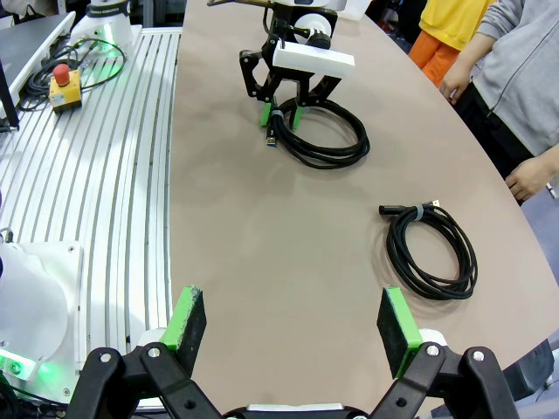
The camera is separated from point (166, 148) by 57.5 cm.
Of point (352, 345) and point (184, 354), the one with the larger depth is point (352, 345).
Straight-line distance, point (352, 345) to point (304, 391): 6.7 cm.
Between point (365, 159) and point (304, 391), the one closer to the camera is point (304, 391).
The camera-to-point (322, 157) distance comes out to 40.6 cm.
